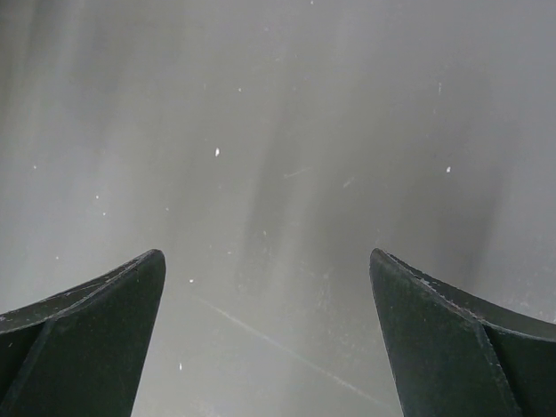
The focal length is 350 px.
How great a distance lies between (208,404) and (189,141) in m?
0.212

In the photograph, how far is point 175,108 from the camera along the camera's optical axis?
30.6 centimetres

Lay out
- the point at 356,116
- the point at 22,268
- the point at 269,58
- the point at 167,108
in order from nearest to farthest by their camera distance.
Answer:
1. the point at 356,116
2. the point at 269,58
3. the point at 167,108
4. the point at 22,268

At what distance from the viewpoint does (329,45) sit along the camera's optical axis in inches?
9.41

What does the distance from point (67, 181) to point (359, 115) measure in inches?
12.79

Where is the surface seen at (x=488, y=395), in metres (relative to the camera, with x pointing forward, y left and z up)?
(0.069, -0.042, -0.037)

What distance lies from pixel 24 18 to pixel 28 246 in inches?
11.75

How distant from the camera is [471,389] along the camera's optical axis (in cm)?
7.4

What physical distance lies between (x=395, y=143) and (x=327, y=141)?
4.4cm

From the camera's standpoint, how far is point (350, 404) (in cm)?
21.7

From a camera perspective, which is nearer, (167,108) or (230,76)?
(230,76)

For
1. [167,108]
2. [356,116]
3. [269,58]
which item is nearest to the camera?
[356,116]

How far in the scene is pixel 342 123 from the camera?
9.11 inches

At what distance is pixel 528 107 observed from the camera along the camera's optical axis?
0.596 ft

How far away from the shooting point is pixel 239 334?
0.851 ft

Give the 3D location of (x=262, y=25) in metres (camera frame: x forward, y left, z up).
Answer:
(0.267, 0.012, 0.141)

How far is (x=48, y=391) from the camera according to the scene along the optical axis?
7.1 centimetres

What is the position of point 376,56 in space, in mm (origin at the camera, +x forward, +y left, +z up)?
(223, -63, 98)

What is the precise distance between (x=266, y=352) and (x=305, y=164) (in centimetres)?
13.7

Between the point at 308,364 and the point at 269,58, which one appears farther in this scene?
the point at 269,58

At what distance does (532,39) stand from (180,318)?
11.82 inches

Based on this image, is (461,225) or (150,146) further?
(150,146)

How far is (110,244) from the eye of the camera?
337 mm
